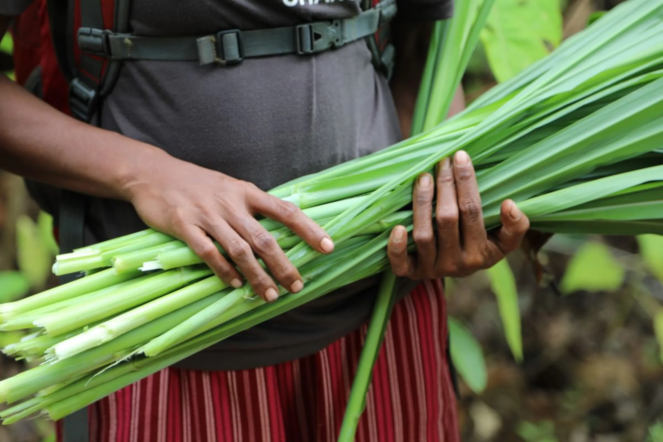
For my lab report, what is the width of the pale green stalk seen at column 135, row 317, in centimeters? approximately 1.5 cm
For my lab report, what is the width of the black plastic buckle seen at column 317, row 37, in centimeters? approximately 2.9 cm
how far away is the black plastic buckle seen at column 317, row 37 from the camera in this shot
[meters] approximately 0.952 m
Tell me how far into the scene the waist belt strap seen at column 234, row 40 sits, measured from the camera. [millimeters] approximately 913 mm
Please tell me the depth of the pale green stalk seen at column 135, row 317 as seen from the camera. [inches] approximately 33.0 in
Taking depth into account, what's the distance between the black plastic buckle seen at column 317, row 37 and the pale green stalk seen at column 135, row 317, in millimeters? approximately 326 mm
